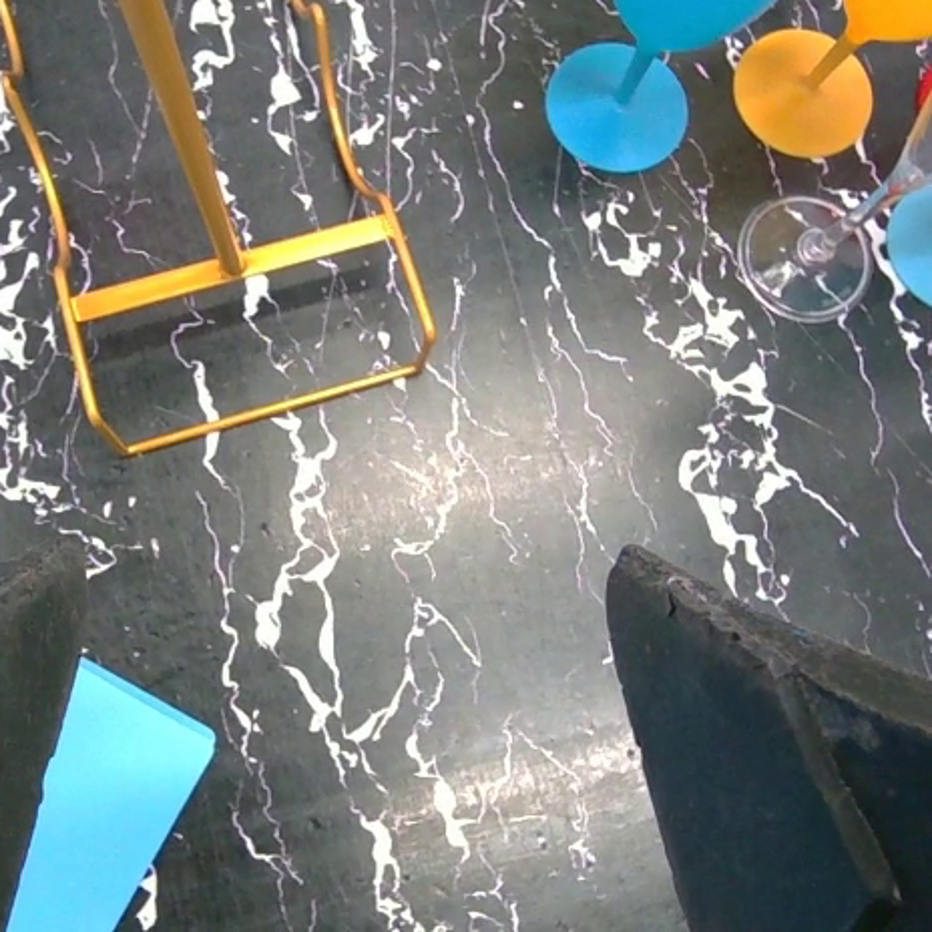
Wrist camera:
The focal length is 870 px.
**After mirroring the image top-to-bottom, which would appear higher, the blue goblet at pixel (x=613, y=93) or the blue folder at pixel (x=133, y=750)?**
the blue folder

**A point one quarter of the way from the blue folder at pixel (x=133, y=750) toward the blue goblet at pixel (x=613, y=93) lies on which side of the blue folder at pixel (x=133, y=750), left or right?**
right

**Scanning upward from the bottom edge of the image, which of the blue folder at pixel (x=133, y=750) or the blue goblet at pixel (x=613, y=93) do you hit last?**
the blue goblet

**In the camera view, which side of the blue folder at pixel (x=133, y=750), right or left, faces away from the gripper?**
left

